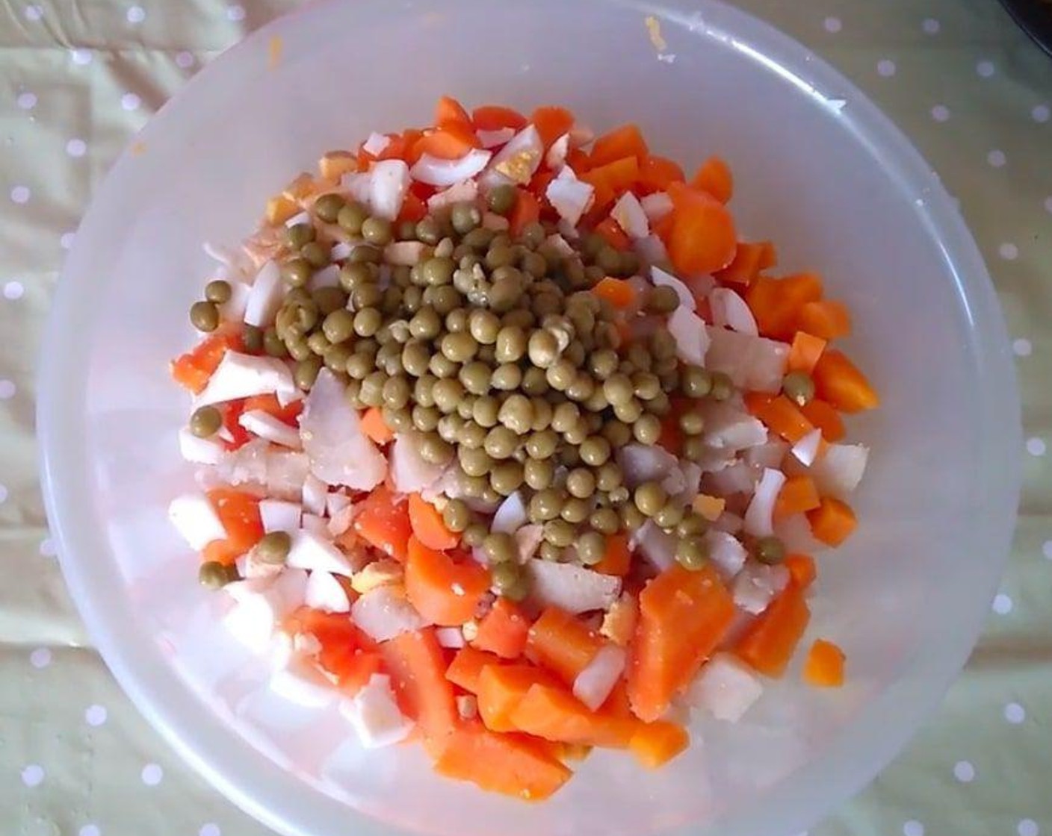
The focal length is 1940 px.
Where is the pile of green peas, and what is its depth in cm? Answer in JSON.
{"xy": [494, 367], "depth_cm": 49.8}
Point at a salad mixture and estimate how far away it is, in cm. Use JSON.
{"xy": [518, 444], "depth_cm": 49.7}
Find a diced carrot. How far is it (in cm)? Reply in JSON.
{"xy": [675, 635], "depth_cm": 49.4}
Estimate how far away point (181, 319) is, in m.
0.560
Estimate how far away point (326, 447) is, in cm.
51.0
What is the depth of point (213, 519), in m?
0.523
